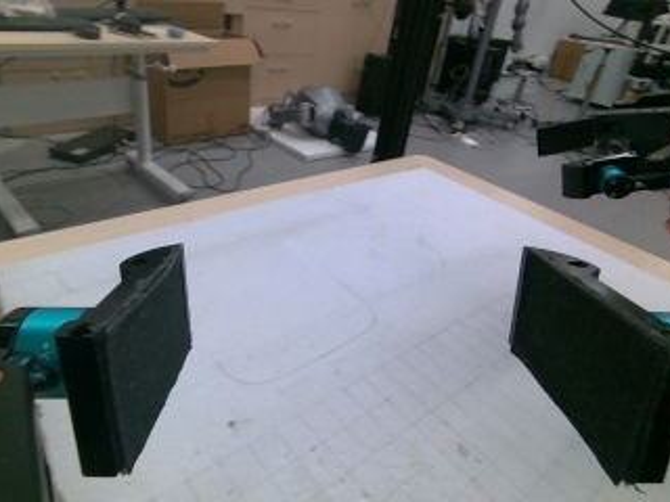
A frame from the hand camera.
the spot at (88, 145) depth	2086 mm
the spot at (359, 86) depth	3262 mm
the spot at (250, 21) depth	2670 mm
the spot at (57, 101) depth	1623 mm
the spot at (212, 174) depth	2132 mm
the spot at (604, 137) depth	344 mm
